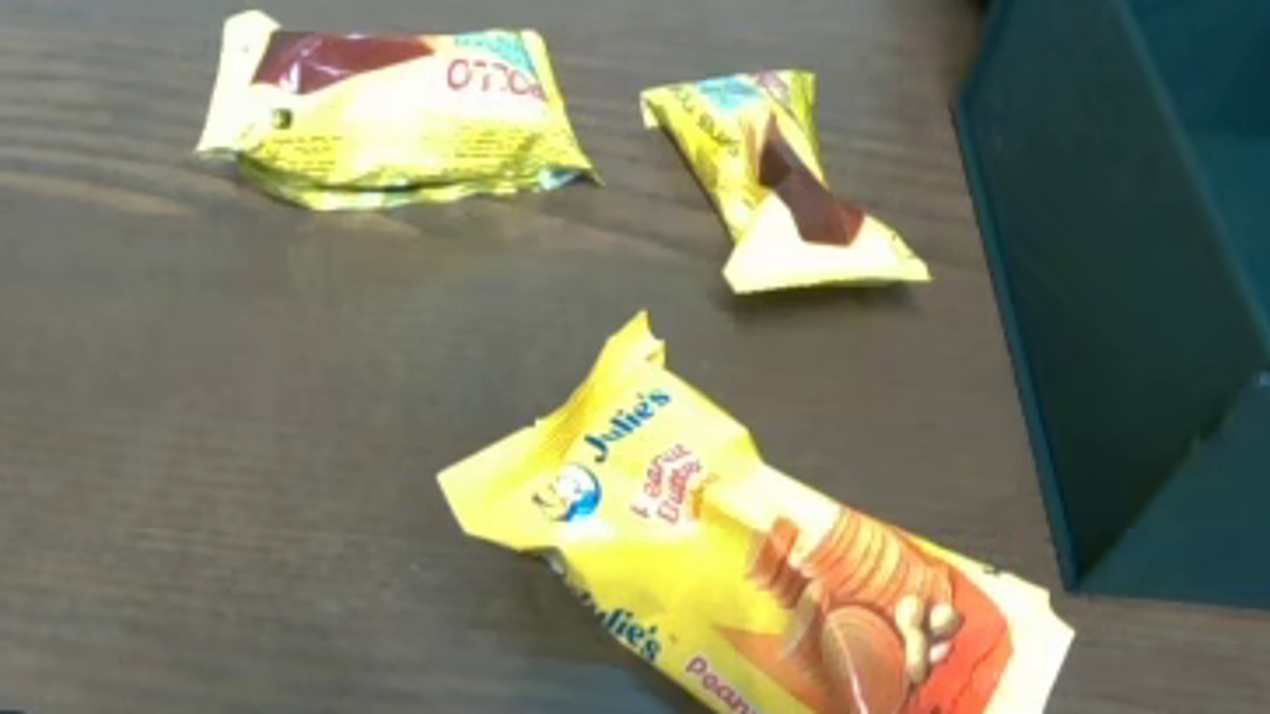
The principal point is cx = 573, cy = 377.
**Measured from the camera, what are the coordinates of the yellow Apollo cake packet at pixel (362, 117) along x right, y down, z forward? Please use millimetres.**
[-56, -68, 299]

